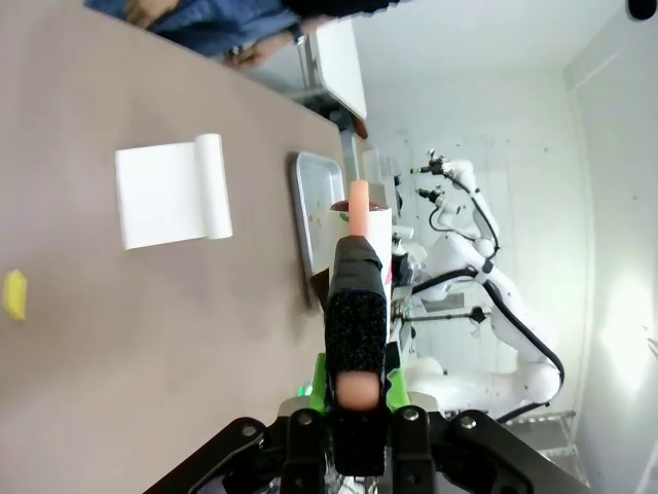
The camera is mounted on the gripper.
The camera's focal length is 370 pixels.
1. How far back from the lens is the spot at (543,242), in centimeters?
approx. 330.4 cm
2. ok so the spot at (393,112) and the spot at (458,393), which one is further away from the camera in this shot
the spot at (393,112)
3. I'd like to know the distance between the spot at (13,282) and the spot at (330,397). Use centimeters.
approx. 27.2 cm
4. quick q: the spot at (431,438) under 20 cm from the cam? (yes/no)
yes
5. What depth would a depth sensor at the camera report for the spot at (13,282), in centimeters?
approx. 21.9 cm
6. Which is the far one, the spot at (330,397) or the spot at (647,252)?
the spot at (647,252)
